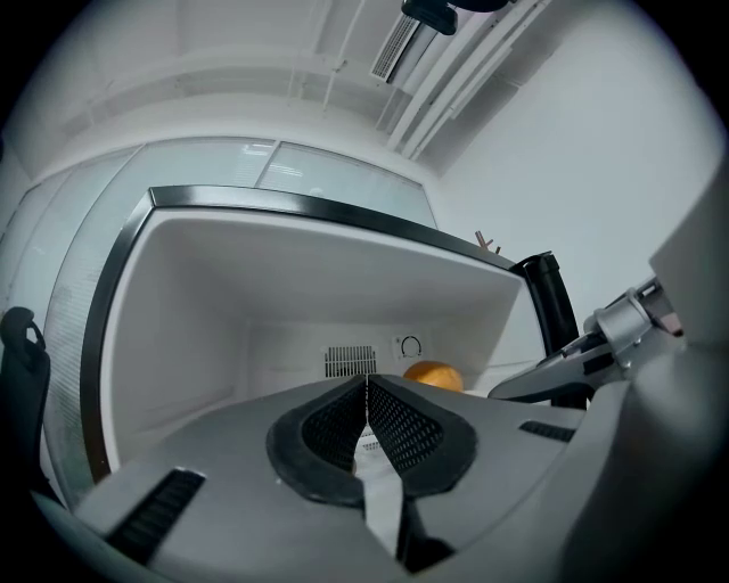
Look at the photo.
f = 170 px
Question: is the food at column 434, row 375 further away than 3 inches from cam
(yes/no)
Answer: Yes.

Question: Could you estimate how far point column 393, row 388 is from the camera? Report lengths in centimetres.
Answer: Approximately 8.7 centimetres.

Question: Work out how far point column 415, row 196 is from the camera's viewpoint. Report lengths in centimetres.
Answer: Approximately 106.2 centimetres.

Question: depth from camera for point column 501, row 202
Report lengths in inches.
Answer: Approximately 32.5 inches.

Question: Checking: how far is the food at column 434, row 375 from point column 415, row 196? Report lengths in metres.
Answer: Approximately 1.188 metres.

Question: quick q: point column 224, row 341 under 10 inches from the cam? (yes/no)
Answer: Yes.

